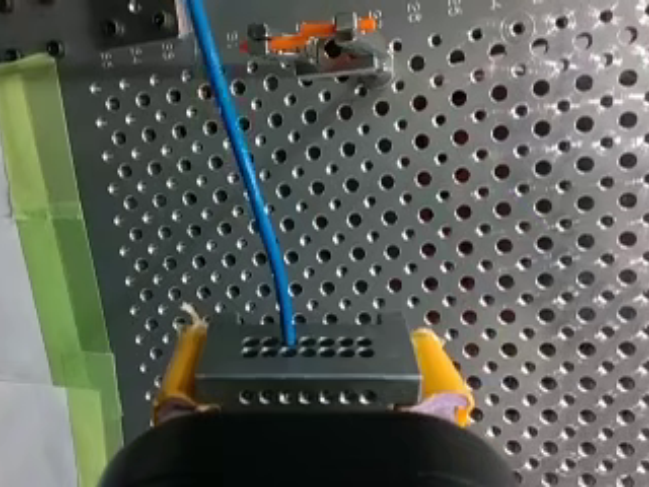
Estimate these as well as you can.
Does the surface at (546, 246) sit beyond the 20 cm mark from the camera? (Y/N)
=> Y.
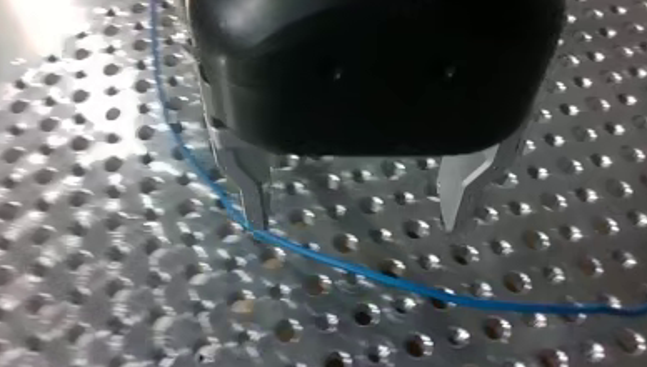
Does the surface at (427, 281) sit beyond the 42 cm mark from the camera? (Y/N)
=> N.
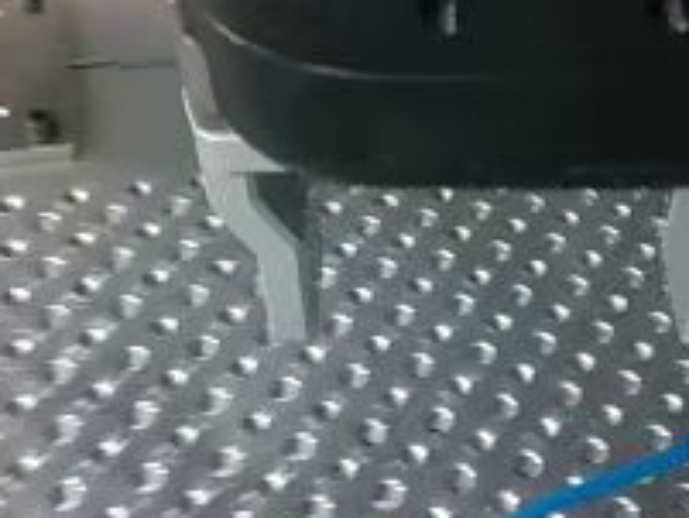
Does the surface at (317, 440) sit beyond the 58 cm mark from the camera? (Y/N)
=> N.
